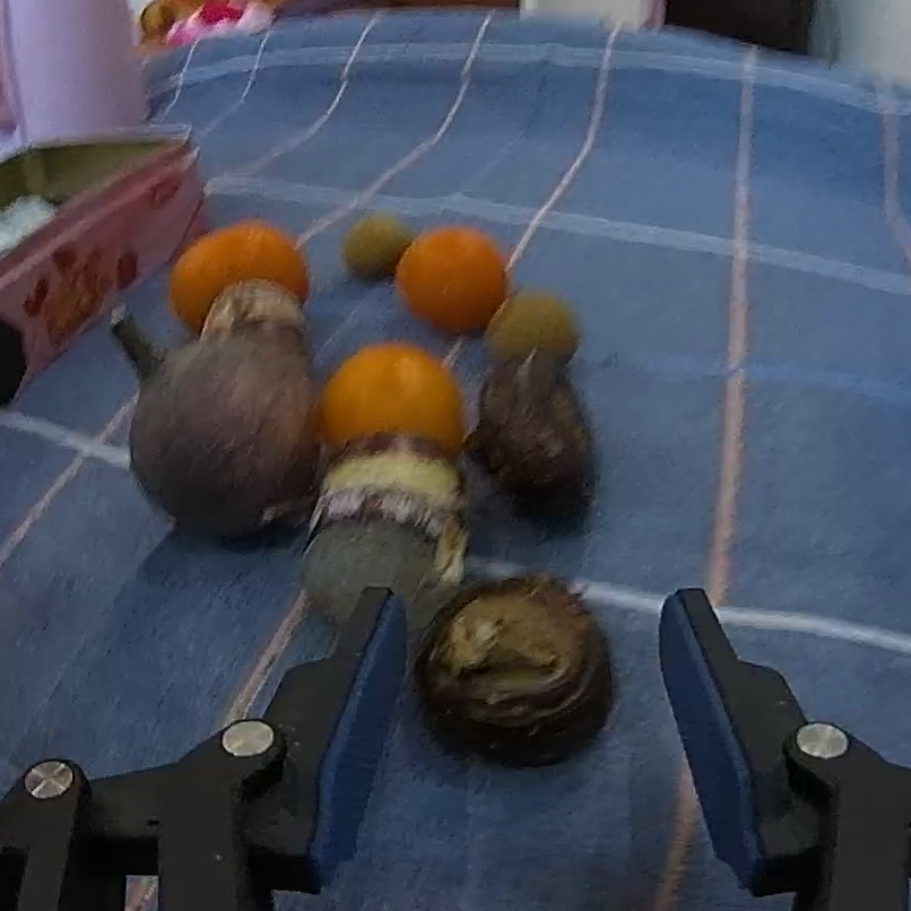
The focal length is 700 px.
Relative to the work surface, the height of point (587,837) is 0 millimeters.
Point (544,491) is 16 millimeters above the work surface.
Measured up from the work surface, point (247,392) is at 37 millimeters.
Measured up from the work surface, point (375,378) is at 28 millimeters.
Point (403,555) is 22 millimeters above the work surface.
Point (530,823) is 0 millimeters above the work surface.
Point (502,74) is 28 millimeters above the work surface.
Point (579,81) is 28 millimeters above the work surface.
